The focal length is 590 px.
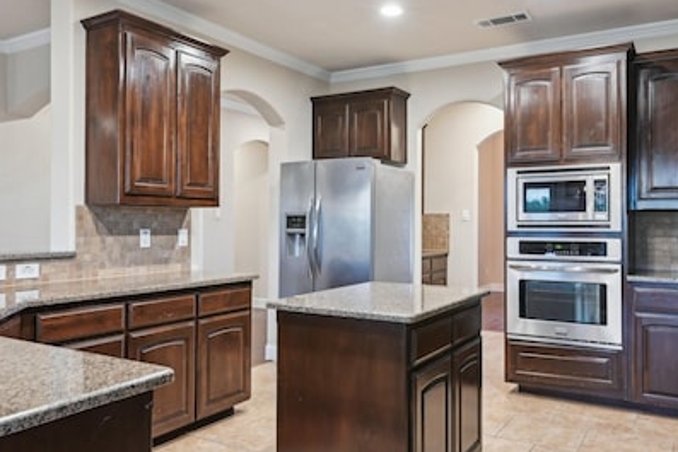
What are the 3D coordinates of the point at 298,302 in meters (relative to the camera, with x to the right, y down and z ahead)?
(-0.17, 0.33, 2.52)

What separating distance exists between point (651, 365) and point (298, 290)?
2660 mm

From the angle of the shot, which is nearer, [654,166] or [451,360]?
[451,360]

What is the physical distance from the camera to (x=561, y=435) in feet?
11.2

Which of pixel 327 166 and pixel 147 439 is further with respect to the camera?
pixel 327 166

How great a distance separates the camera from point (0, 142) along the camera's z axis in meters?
4.93

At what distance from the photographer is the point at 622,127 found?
378cm

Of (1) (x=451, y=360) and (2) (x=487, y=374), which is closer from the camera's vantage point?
(1) (x=451, y=360)

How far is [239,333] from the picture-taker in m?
3.74

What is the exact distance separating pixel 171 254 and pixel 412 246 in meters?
2.03

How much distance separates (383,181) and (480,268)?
4628 millimetres

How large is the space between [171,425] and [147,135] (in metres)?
1.66

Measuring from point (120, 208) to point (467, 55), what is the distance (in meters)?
3.04

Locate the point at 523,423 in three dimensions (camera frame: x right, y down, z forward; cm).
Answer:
(113, 121, 361)

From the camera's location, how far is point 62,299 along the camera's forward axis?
276 cm

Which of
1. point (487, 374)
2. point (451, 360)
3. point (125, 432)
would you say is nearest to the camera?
point (125, 432)

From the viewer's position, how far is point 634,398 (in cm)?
377

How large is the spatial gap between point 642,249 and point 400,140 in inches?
84.2

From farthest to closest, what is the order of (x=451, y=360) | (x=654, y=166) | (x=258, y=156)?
(x=258, y=156) → (x=654, y=166) → (x=451, y=360)

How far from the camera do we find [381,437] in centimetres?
230

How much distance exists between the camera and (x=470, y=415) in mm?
2795

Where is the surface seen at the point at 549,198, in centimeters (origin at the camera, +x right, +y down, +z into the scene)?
(144, -19, 401)

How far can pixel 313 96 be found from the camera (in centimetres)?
552
